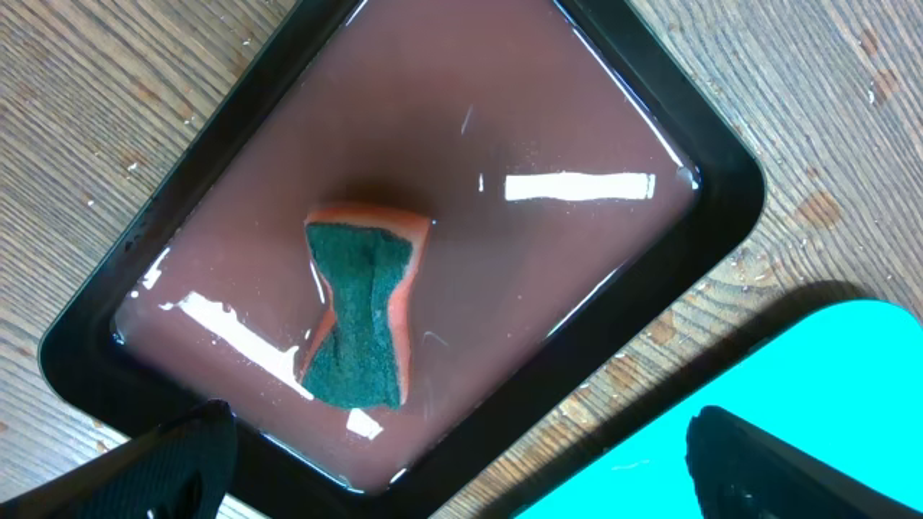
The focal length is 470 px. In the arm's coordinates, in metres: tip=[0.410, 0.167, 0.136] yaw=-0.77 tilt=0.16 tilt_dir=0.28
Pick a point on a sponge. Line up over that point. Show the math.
Sponge: at (367, 238)
Spot straight below the gripper: (439, 242)
Gap right in the image ≈ -0.031 m
Gap up in the image ≈ 0.010 m
Image right, in the arm's axes = (cos(yaw), sin(yaw)) = (cos(-0.77), sin(-0.77)) = (0.718, -0.696)
Image up, in the arm's axes = (-sin(yaw), cos(yaw)) = (0.696, 0.718)
Move = gap right × image right + gap up × image up = -0.031 × (0.718, -0.696) + 0.010 × (0.696, 0.718) = (-0.015, 0.029) m
Goal = tip + move = (0.410, 0.167) + (-0.015, 0.029) = (0.395, 0.196) m
Distance to move = √((-0.015)² + 0.029²) = 0.033 m
Lined up before the move (within 0.02 m)? 0.033 ≥ 0.02, so no
